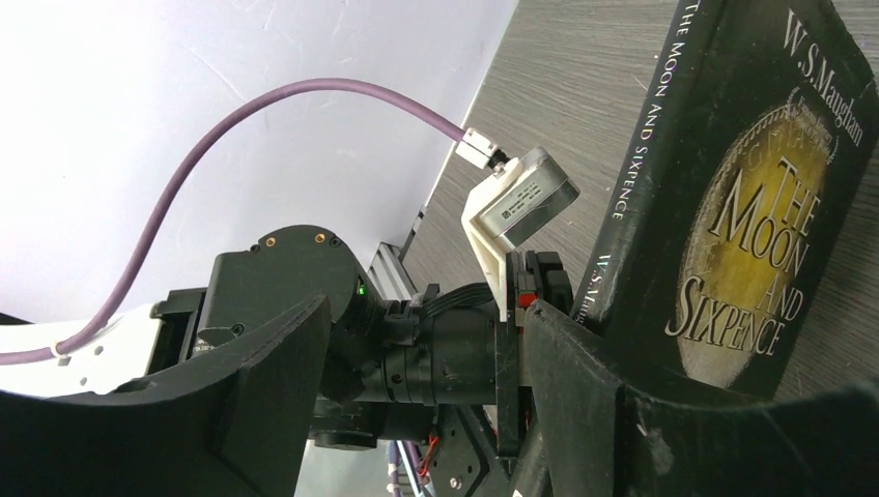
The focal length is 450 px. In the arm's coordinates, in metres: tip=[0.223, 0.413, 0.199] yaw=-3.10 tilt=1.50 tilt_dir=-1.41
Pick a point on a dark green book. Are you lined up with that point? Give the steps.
Dark green book: at (752, 147)
Going straight down, the gripper lands at: (727, 386)
Offset right in the image ≈ 0.084 m
Offset up in the image ≈ 0.045 m
Image right, in the arm's axes = (cos(yaw), sin(yaw)) = (cos(-3.10), sin(-3.10)) = (-0.999, -0.042)
Image up, in the arm's axes = (-sin(yaw), cos(yaw)) = (0.042, -0.999)
Move = offset right × image right + offset up × image up = 0.084 × (-0.999, -0.042) + 0.045 × (0.042, -0.999) = (-0.082, -0.048) m
New position = tip + move = (0.223, 0.413) + (-0.082, -0.048) = (0.141, 0.365) m
Distance to move = √((-0.082)² + (-0.048)²) = 0.095 m
Lined up (within 0.02 m)? 0.095 ≥ 0.02, so no
